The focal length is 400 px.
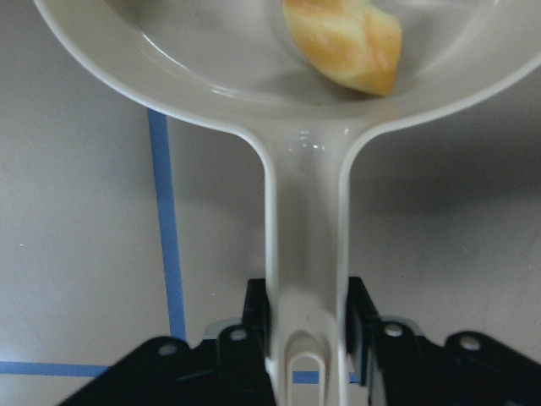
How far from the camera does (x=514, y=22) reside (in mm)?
165

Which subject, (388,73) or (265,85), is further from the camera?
(265,85)

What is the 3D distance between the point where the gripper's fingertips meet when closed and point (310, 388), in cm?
11.0

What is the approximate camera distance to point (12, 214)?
22.3cm

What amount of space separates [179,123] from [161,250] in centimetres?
7.3

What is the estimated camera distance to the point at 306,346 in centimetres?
15.5

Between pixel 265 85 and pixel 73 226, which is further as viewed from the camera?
pixel 73 226

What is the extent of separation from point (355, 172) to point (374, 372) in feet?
0.406

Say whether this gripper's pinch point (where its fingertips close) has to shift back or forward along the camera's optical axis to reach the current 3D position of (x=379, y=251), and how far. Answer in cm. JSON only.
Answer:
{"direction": "forward", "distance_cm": 6.1}

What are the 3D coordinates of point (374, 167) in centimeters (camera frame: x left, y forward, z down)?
(-5.1, 20.7, -1.8)

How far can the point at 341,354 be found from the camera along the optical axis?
0.147 m

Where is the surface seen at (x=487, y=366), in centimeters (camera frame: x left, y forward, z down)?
(-5.0, 9.4, 3.9)

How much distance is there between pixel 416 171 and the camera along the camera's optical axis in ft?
0.677

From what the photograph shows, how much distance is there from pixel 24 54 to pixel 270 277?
0.555 feet

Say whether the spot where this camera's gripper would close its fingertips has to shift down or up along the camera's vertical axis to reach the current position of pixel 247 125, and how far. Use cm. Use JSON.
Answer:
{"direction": "up", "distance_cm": 6.8}

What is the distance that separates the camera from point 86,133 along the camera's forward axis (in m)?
0.208

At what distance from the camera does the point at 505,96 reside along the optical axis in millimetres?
194

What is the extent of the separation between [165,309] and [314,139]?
0.477 feet

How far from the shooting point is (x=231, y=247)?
223mm

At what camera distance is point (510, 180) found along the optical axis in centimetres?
20.6

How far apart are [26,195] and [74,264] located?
0.047 m

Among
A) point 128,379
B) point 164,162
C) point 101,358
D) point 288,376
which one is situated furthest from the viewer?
point 101,358

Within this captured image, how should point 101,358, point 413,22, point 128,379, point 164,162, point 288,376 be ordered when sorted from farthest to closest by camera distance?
point 101,358 > point 164,162 > point 413,22 > point 288,376 > point 128,379

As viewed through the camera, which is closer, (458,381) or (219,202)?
(458,381)

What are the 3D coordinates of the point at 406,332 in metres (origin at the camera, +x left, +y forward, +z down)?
(-0.035, 0.108, 0.036)

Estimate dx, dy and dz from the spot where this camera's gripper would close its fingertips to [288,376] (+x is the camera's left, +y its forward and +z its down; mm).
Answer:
(7, -6, 29)

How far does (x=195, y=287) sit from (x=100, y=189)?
0.077 meters
